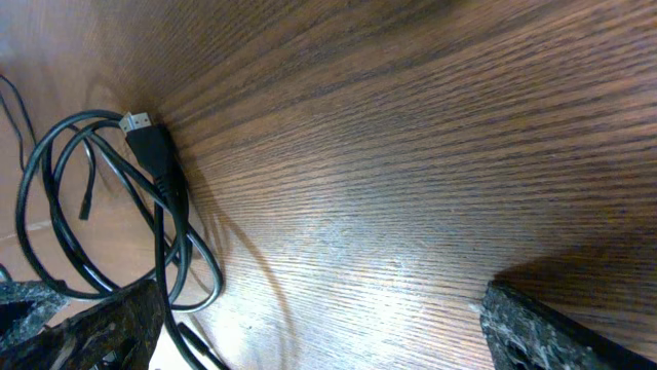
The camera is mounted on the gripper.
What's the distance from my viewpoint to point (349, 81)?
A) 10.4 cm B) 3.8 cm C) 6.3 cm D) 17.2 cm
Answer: A
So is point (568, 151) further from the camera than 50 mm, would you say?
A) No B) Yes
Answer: B
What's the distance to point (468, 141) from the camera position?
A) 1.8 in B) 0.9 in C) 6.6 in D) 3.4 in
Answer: D
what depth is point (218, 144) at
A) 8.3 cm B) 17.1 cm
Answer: B
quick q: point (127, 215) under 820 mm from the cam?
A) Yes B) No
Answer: A
